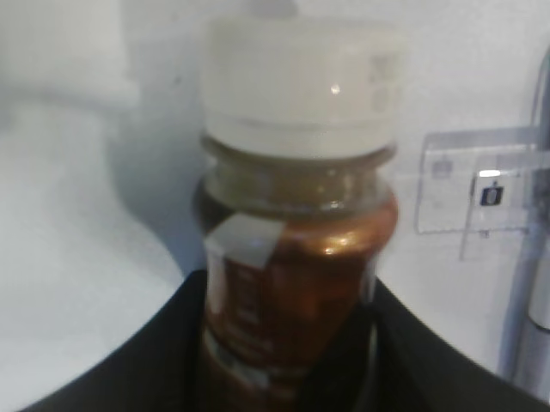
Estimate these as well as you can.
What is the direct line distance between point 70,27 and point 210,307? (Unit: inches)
2.6
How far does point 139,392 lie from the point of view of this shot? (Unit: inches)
2.6
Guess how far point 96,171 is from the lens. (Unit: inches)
4.1
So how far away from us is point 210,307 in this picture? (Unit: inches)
3.7
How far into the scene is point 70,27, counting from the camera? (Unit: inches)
3.5
